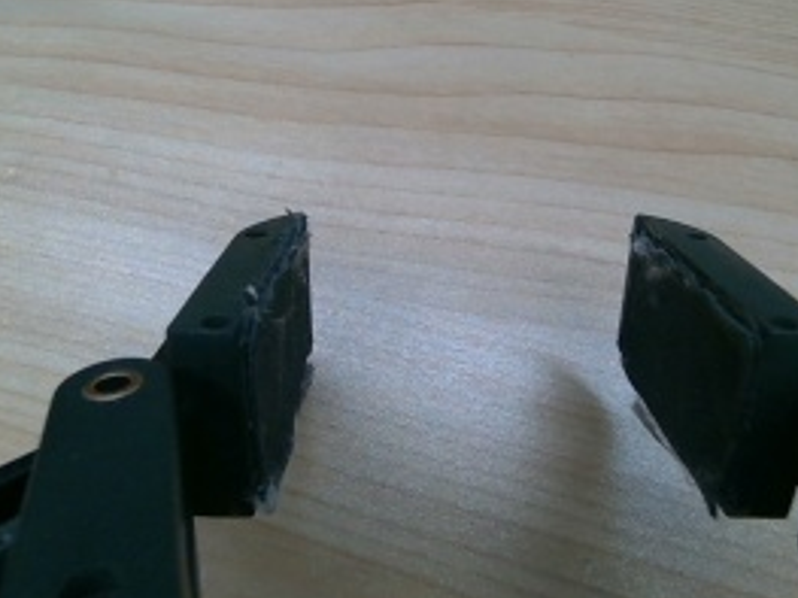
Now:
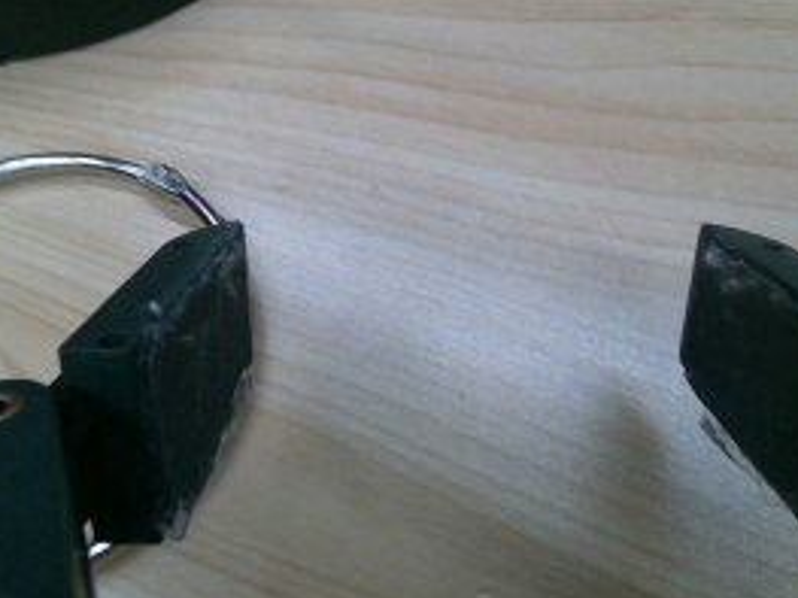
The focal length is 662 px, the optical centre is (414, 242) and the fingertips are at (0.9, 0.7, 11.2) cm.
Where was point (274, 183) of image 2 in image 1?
[0, 174]
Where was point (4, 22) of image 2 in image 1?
out of view
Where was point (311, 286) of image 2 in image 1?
[30, 278]
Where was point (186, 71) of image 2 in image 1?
out of view
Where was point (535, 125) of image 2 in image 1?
[286, 106]
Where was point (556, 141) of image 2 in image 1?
[306, 120]
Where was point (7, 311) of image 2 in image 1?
out of view
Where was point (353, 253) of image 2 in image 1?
[81, 240]
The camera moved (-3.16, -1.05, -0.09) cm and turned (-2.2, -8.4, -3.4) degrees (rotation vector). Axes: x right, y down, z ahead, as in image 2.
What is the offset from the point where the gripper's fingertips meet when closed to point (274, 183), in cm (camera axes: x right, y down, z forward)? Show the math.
Match in image 1: (0, 174)
Lens distortion: small
Without the rotation = (0, 174) rotated by (2.2, 8.4, 3.4) degrees = (128, 134)
Parallax in x = 128 − 274 = -146 px
Pixels from centre = 128 − 414 = -286 px
Depth = (focal length × move right − pixels from centre × move ahead) ÷ parallax = (662 × (-3.16) − (-286) × (-0.09)) ÷ (-146) = (-2091.92 − 25.74) ÷ (-146) = -2117.66 ÷ (-146) = 14.5 cm
Right of the camera = (x − centre x) × depth ÷ focal length = (274 − 414) × 14.5 ÷ 662 = -3.1 cm
Down from the camera = (y − centre y) × depth ÷ focal length = (183 − 242) × 14.5 ÷ 662 = -1.3 cm
Offset = (right, down, depth) − fingertips = (-3.1, -1.3, 14.5) − (0.9, 0.7, 11.2) = (-4.0, -2.0, 3.3) cm
Between the fingers? no
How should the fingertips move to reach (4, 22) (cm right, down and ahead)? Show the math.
Match in image 1: out of view, so can't triangulate
Estimated depth ≈ 15.3 cm
Right of the camera = (x − centre x) × depth ÷ focal length = (4 − 414) × 15.3 ÷ 662 = -9.5 cm
Down from the camera = (y − centre y) × depth ÷ focal length = (22 − 242) × 15.3 ÷ 662 = -5.1 cm
Offset = (right, down, depth) − fingertips = (-9.5, -5.1, 15.3) − (0.9, 0.7, 11.2) = (-10.4, -5.8, 4.1) cm
Between the fingers? no
